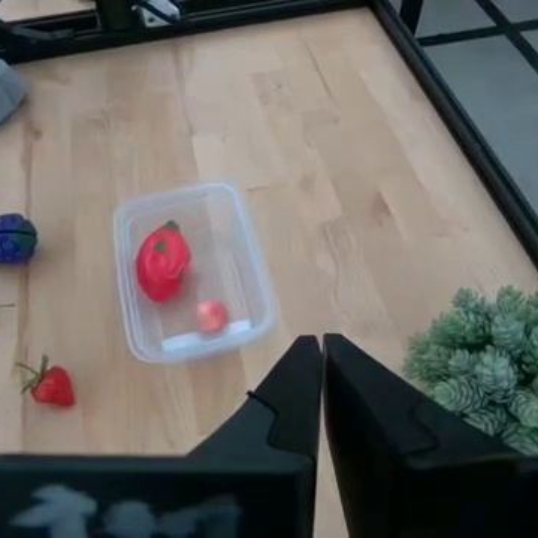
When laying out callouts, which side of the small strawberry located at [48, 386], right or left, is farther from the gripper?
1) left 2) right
1
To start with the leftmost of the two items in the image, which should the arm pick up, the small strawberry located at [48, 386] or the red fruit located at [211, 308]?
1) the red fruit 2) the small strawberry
2
